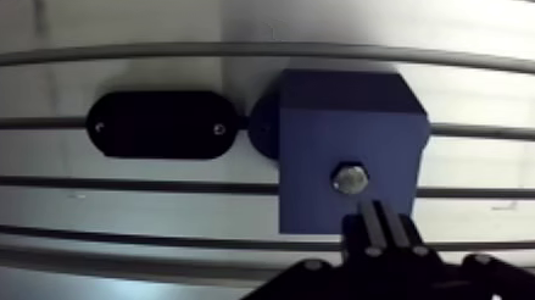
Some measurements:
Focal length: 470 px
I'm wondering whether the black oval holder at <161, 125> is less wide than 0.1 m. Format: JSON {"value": true}
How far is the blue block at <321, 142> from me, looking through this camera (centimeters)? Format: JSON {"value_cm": 23.5}
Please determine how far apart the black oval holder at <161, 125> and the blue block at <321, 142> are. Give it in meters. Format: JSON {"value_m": 0.114}
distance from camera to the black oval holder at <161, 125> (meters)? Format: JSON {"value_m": 0.291}
